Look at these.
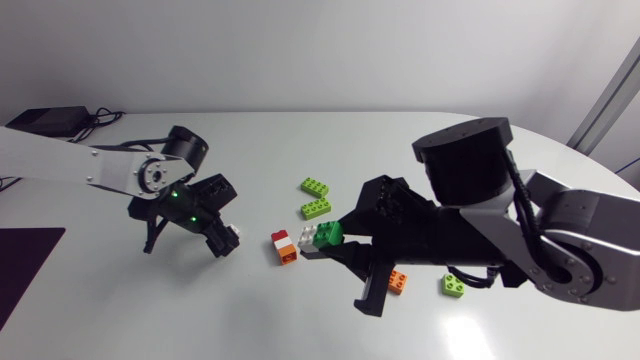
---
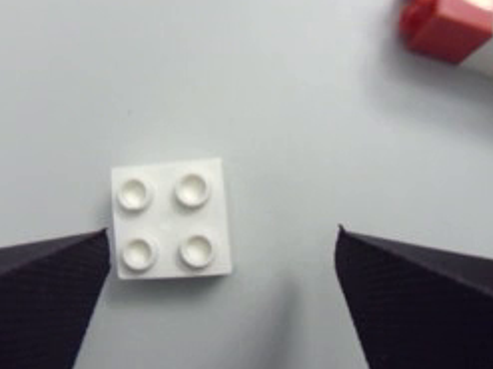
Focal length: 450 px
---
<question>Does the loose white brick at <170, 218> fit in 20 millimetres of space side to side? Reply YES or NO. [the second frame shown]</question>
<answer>NO</answer>
